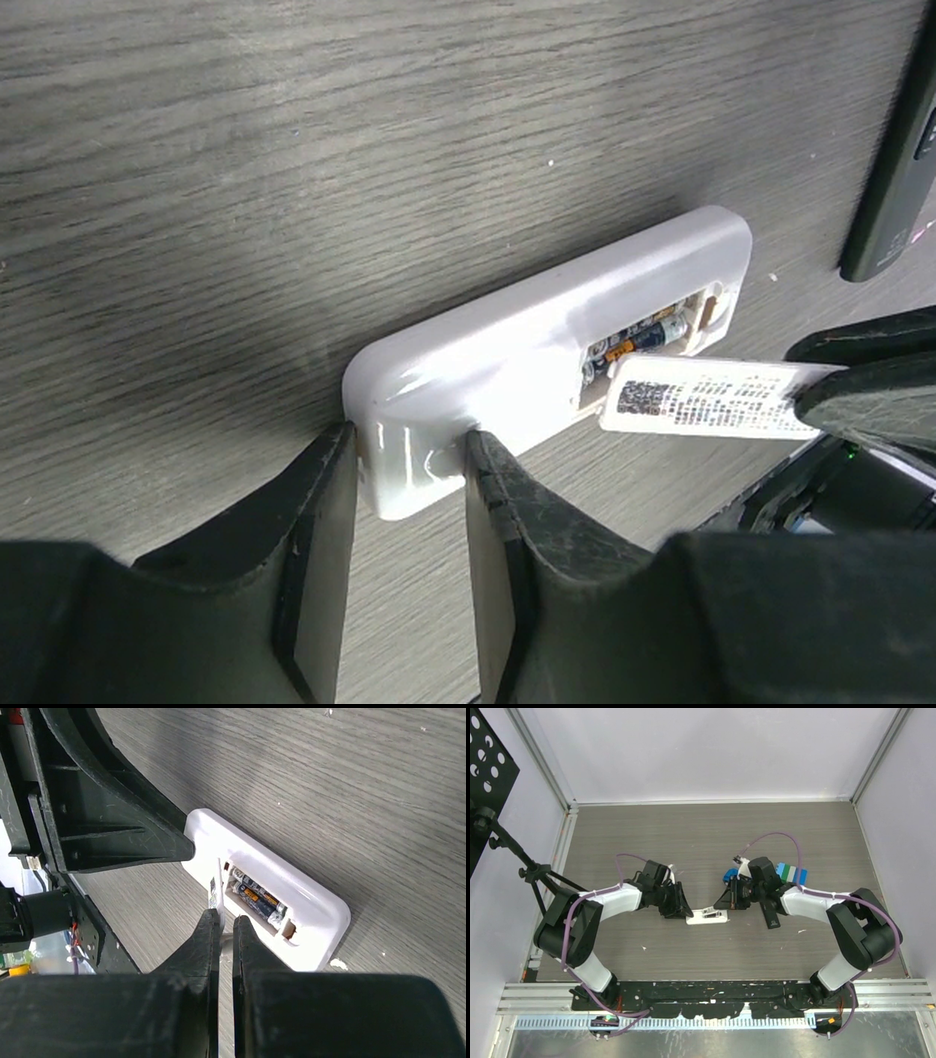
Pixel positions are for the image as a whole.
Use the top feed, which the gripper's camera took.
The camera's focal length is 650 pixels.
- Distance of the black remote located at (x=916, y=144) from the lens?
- roughly 10.5 inches
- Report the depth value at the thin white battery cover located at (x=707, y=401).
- roughly 6.6 inches
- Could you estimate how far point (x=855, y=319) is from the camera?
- roughly 14.9 inches
